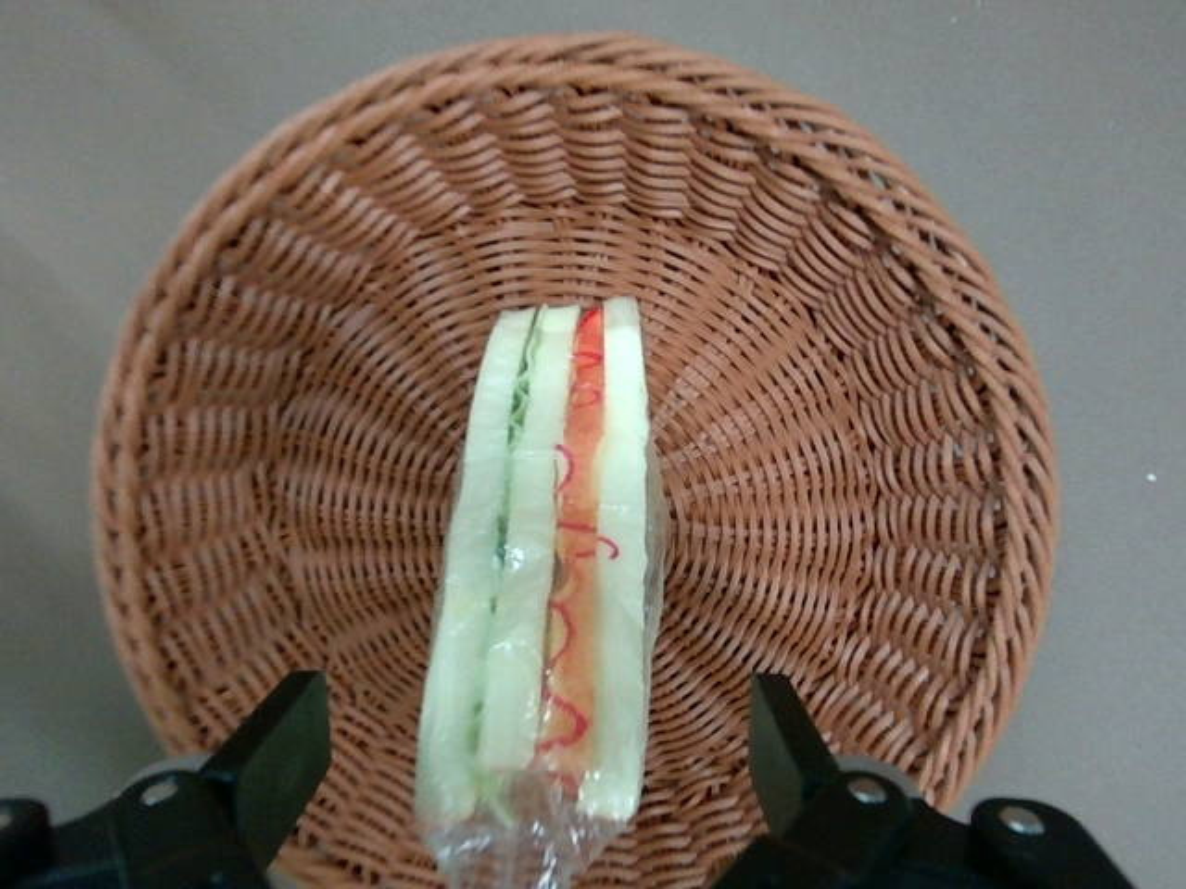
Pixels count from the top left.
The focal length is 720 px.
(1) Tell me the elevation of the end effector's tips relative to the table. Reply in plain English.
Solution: The tips are 11.3 cm up.
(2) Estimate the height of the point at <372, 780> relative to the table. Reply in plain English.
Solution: Its height is 2.9 cm.
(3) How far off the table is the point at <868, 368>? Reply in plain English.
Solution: Its height is 2.1 cm.
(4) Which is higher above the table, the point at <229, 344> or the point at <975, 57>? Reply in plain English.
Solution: The point at <229, 344> is higher.
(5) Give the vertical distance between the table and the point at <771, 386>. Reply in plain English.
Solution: It's 1.6 cm up.
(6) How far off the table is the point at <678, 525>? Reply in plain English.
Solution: It's 1.6 cm up.
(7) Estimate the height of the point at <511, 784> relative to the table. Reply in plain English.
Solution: Its height is 13.1 cm.
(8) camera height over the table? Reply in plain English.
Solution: It's 26.6 cm up.
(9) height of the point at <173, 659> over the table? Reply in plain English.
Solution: It's 4.8 cm up.
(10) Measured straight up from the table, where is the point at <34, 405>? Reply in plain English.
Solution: Its height is 0.0 cm.
